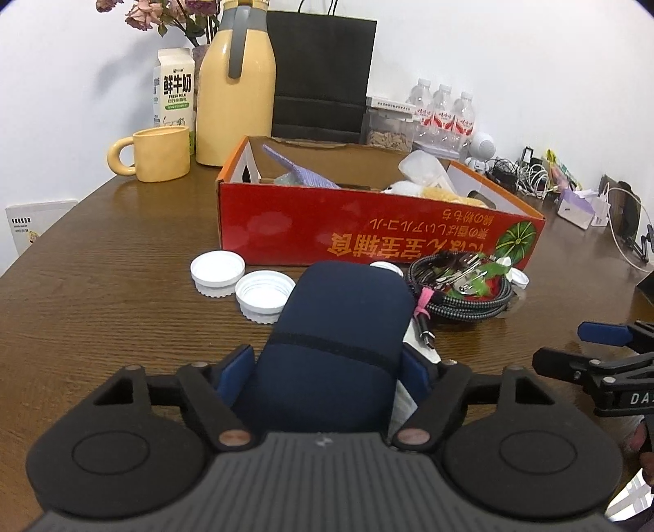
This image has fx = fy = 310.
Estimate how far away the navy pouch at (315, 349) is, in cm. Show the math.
Physical span ≈ 6.2 cm
Endpoints: (268, 340), (400, 367)
Span in the image = √((400 − 268)² + (367 − 340)²) = 135 px
Distance from the camera = focal length × physical span ÷ span in the image = 310 × 6.2 ÷ 135 = 14.2 cm
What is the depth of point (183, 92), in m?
0.480
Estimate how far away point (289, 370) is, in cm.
12.8
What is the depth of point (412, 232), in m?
0.253
